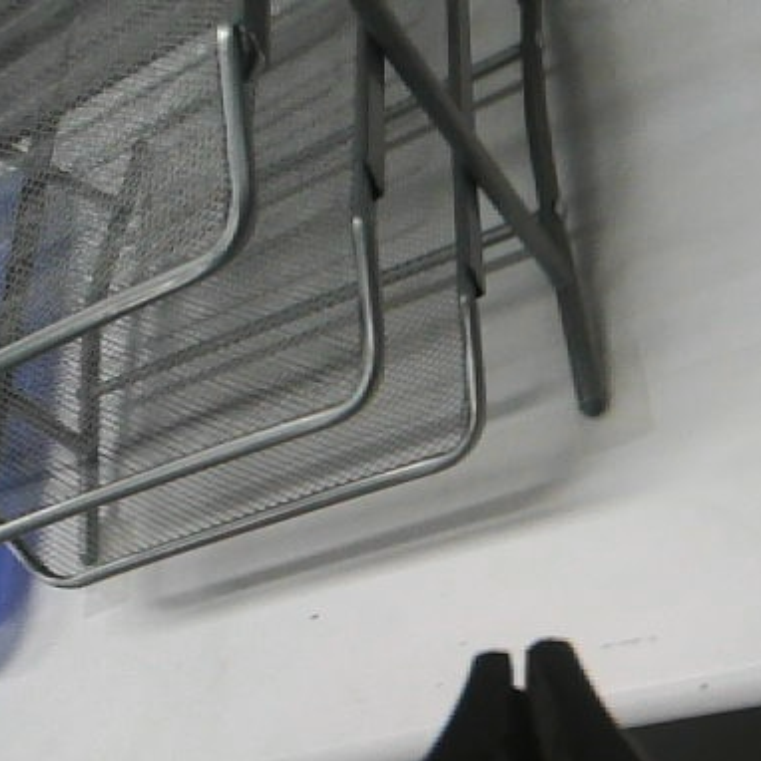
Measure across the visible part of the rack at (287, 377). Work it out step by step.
Real size: about 17.3 cm
Opposite edges: (140, 44), (291, 512)
Size in the image = sqrt((291 - 140)^2 + (512 - 44)^2) = 492 px
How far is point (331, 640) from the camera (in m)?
0.41
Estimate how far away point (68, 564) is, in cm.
44.1
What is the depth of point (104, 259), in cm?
29.7
